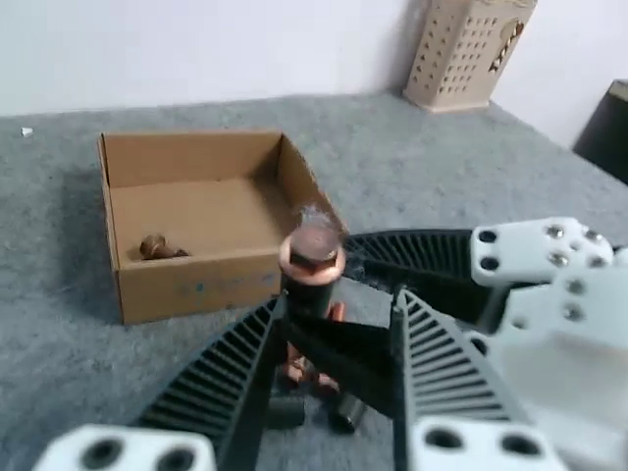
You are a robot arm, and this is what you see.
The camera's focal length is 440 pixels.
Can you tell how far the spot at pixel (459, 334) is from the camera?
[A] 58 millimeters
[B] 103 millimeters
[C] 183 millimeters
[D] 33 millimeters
B
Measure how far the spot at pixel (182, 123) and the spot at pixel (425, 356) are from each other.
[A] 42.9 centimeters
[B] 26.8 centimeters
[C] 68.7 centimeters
A
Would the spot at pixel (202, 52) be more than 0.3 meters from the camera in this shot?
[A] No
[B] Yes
B
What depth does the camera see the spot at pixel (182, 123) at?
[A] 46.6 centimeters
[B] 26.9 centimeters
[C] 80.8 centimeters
A
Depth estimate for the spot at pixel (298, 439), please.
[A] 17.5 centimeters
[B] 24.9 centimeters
B
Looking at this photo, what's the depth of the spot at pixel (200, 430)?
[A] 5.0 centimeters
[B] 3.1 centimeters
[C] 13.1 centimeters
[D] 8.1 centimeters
D
